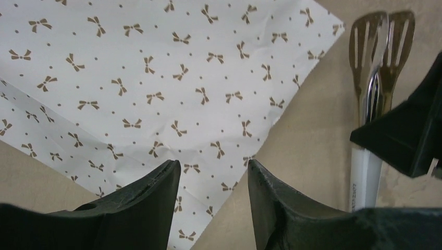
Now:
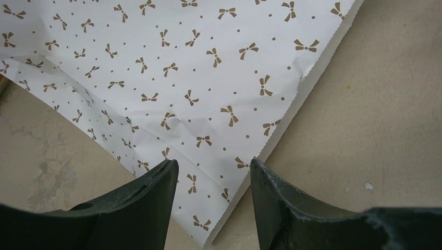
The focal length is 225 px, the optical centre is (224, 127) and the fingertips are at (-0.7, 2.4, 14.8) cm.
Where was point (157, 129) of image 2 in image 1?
[144, 157]
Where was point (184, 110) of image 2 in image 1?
[172, 140]
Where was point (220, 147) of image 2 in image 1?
[209, 174]
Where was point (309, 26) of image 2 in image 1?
[279, 88]
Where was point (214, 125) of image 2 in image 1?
[204, 156]
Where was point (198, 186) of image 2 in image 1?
[184, 205]
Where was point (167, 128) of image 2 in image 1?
[154, 156]
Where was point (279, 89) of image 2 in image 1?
[256, 133]
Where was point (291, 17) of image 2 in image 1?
[268, 78]
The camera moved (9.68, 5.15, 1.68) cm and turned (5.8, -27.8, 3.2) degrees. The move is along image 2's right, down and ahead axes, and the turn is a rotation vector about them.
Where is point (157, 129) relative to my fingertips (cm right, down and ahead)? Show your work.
Same point in image 1: (144, 157)
Lens distortion: small
With the camera's turn undone = (144, 157) rotated by (-5.8, 27.8, -3.2) degrees = (259, 180)
Shift in x = 259 − 157 = 102 px
Pixels from centre = 259 − 224 = 35 px
Depth = (focal length × move right − pixels from centre × move ahead) / shift = (225 × 9.68 − 35 × 1.68) / 102 = (2178 − 58.8) / 102 = 2119.2 / 102 = 20.8 cm
Right of the camera = (x − centre x) × depth / focal length = (157 − 224) × 20.8 / 225 = -6.2 cm
Down from the camera = (y − centre y) × depth / focal length = (129 − 127) × 20.8 / 225 = 0.2 cm
From the fingertips = (right, down, depth) − fingertips = (-6.2, 0.2, 20.8) − (-0.7, 2.4, 14.8) = (-5.5, -2.2, 6.0) cm
Between the fingers? no
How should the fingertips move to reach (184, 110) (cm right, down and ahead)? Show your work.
Same point in image 1: (172, 140)
Lens distortion: small
With the camera's turn undone = (172, 140) rotated by (-5.8, 27.8, -3.2) degrees = (285, 164)
Shift in x = 285 − 184 = 101 px
Pixels from centre = 285 − 224 = 61 px
Depth = (focal length × move right − pixels from centre × move ahead) / shift = (225 × 9.68 − 61 × 1.68) / 101 = (2178 − 102.48) / 101 = 2075.52 / 101 = 20.5 cm
Right of the camera = (x − centre x) × depth / focal length = (184 − 224) × 20.5 / 225 = -3.6 cm
Down from the camera = (y − centre y) × depth / focal length = (110 − 127) × 20.5 / 225 = -1.5 cm
From the fingertips = (right, down, depth) − fingertips = (-3.6, -1.5, 20.5) − (-0.7, 2.4, 14.8) = (-2.9, -3.9, 5.7) cm
Between the fingers? no
